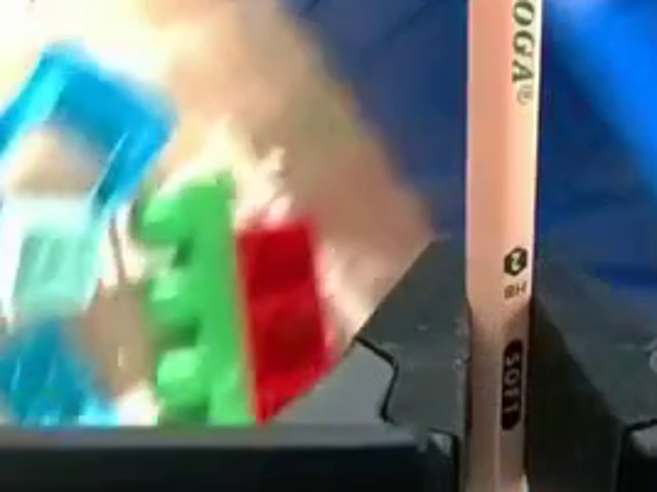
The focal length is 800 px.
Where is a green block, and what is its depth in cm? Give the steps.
Location: (180, 225)
Edges: (145, 307), (238, 299)
Size in the image = √((238 − 145)² + (307 − 299)²) = 93 px
Actual size ≈ 3.9 cm
Distance from the camera = focal length × actual size / size in the image = 800 × 3.9 / 93 = 33.5 cm
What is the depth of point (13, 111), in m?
0.314
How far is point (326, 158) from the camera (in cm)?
37.5
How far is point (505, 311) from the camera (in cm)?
8.5
